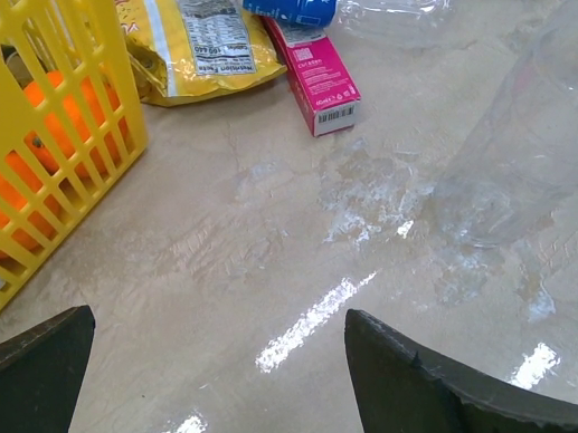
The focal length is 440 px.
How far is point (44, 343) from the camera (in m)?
0.11
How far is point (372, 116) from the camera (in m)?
0.35
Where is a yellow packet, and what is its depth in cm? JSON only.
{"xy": [197, 48], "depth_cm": 34.3}
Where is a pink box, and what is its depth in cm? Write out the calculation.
Pixel: (327, 93)
Endpoints: (289, 79), (339, 58)
Size in the image = sqrt((339 - 289)**2 + (79 - 58)**2) = 54 px
Real size ~ 4.1 cm
Depth = focal length * real size / size in the image = 440 * 4.1 / 54 = 33.4 cm
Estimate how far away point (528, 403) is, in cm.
7.1
